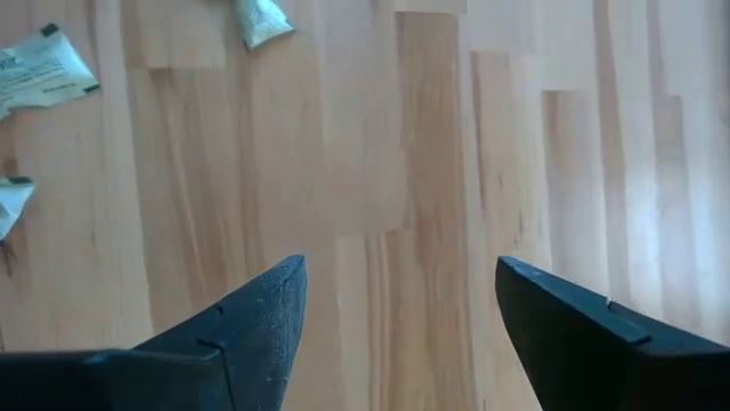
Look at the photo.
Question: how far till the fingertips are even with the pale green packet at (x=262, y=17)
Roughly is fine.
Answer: about 4 in

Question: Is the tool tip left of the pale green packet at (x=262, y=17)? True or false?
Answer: false

